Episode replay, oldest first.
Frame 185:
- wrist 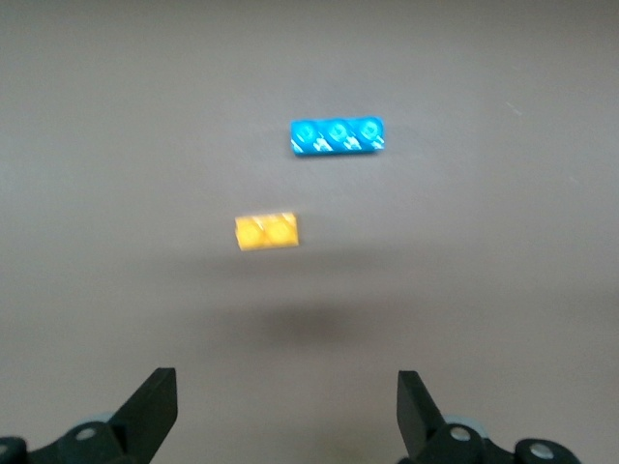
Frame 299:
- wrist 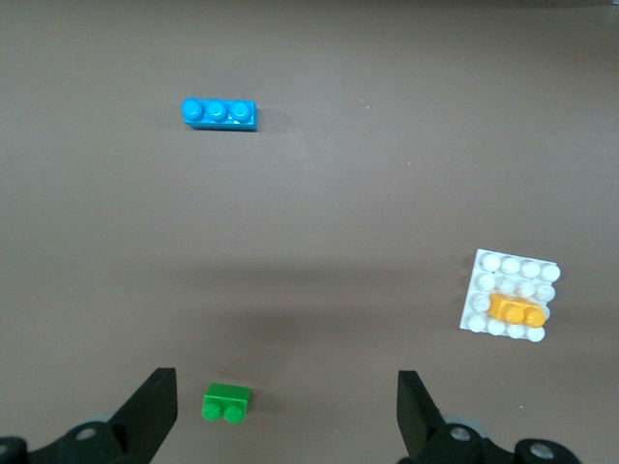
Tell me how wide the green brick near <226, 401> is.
Close to 66 millimeters.
